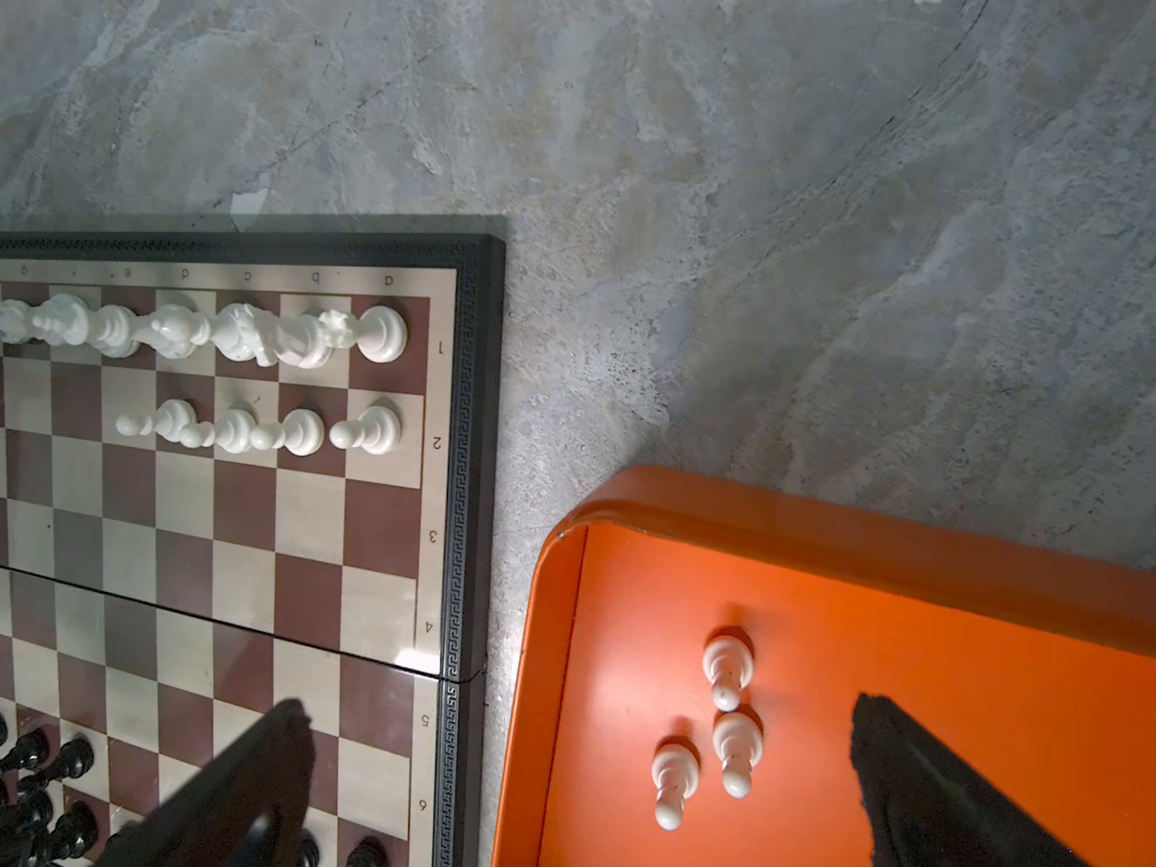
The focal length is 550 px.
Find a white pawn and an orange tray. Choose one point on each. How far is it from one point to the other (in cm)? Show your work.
White pawn: pixel (369, 434), depth: about 18.4 cm
Orange tray: pixel (1136, 705), depth: about 14.9 cm
Offset across the image: about 23.0 cm
Depth offset = 18.4 - 14.9 = 3.5 cm
Total distance = sqrt(offset across the image^2 + depth offset^2) = sqrt(23.0^2 + 3.5^2) = 23.3 cm
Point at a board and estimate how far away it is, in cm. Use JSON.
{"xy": [172, 587], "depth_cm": 23.0}
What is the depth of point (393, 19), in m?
0.20
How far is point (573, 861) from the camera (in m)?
0.20
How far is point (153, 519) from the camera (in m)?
0.23
